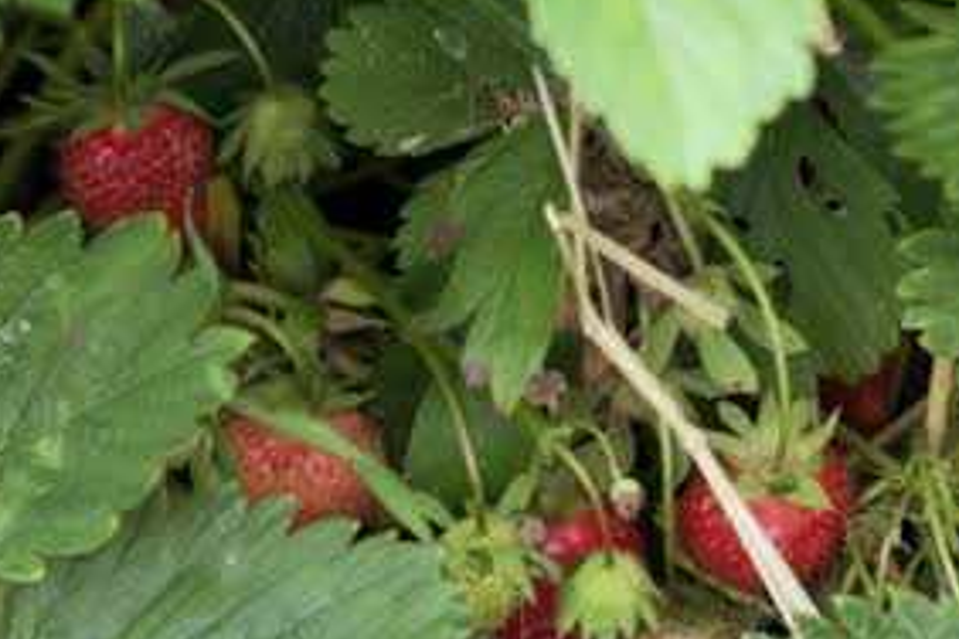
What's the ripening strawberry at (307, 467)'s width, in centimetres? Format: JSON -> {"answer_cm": 3}
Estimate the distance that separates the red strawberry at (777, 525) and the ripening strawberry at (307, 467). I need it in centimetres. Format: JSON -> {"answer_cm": 8}
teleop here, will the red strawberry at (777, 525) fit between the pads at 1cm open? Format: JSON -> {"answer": false}
